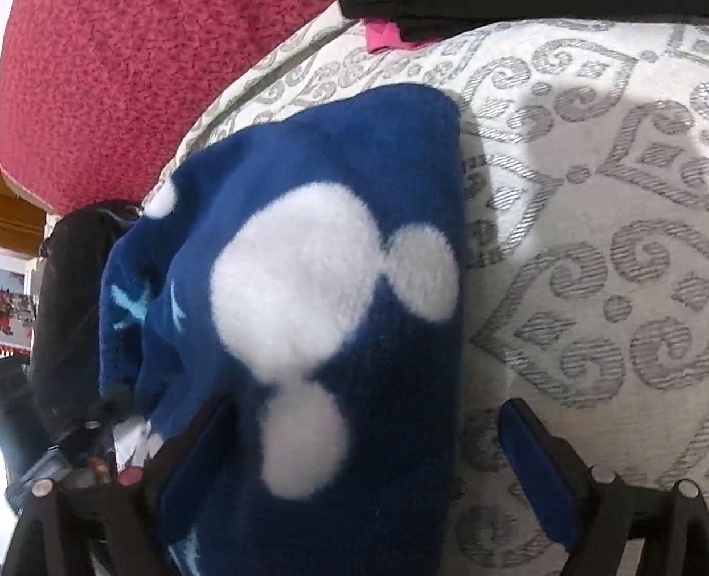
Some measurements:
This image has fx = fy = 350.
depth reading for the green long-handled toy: green long-handled toy not visible
